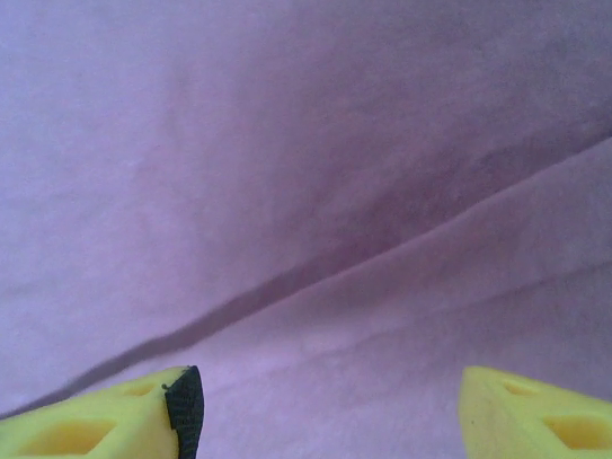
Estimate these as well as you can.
The camera depth at pixel (18, 78) is 0.176 m.
In the comparison between pixel (552, 395) and pixel (18, 187), the closer to the camera is pixel (552, 395).
Of the two, pixel (461, 181) and pixel (15, 350), the farther is pixel (15, 350).
The depth of pixel (548, 289) is 0.111 m.
The camera sees pixel (489, 53) at a depth of 0.115 m.
